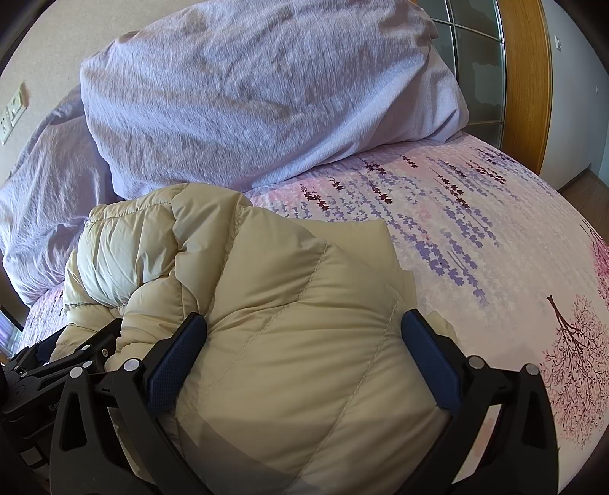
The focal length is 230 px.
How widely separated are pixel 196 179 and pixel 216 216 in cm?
20.1

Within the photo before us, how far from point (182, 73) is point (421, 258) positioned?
323 mm

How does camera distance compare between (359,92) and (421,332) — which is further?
(359,92)

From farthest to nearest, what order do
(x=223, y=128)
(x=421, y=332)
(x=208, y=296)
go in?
(x=223, y=128)
(x=208, y=296)
(x=421, y=332)

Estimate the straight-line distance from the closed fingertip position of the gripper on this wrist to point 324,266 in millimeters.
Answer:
40

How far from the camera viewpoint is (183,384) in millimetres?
75

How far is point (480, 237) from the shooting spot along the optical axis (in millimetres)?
175

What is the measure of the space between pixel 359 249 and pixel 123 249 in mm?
138

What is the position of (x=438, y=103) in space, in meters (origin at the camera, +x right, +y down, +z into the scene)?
(0.212, -0.229, 0.274)

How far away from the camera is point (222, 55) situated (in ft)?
0.624

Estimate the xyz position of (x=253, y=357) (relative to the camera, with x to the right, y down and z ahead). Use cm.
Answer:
(-2.0, 4.2, 8.2)

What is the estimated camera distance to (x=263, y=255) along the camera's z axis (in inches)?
3.88

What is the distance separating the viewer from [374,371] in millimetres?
80

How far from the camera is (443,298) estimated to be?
14.7 cm

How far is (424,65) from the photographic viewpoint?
0.784 ft

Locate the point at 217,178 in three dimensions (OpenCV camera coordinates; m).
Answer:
(-0.110, -0.088, 0.275)

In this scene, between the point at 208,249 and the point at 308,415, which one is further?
the point at 208,249

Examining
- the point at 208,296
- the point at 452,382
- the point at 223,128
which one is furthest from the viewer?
the point at 223,128

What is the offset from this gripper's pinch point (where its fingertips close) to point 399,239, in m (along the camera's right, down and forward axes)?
(0.083, -0.044, 0.068)

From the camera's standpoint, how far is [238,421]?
0.065m

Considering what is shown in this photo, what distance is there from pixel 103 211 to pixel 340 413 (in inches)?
7.48

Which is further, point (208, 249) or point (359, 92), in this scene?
point (359, 92)

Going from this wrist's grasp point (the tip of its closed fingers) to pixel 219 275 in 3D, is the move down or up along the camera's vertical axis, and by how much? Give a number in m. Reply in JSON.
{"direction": "up", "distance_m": 0.023}

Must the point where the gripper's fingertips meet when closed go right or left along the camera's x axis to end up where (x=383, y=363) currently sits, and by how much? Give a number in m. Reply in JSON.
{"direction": "right", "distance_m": 0.031}

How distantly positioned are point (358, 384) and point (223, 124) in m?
0.280

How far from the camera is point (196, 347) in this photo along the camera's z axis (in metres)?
0.088
